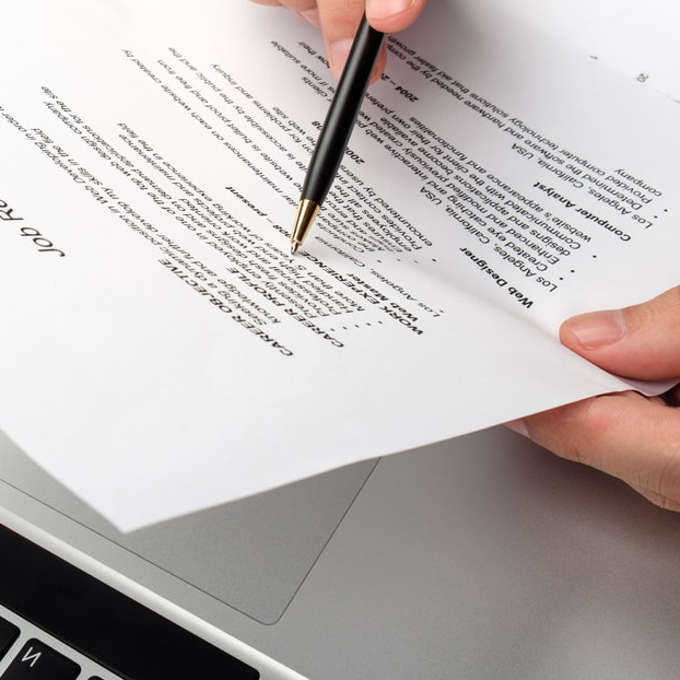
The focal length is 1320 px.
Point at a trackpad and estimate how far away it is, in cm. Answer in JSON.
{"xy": [211, 538], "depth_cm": 36.9}
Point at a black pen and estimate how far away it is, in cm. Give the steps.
Position in the image: (337, 129)
Opposite edges: (292, 253), (370, 22)
Size in pixels = √((370 - 292)² + (253 - 22)²) = 244 px
Real size ≈ 6.6 cm
Distance = focal length × real size / size in pixels = 1320 × 6.6 / 244 = 35.7 cm
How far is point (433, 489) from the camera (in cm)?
37.4
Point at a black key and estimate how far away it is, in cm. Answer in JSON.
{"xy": [97, 620], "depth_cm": 34.4}
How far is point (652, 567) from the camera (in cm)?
35.5
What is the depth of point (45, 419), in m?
0.26
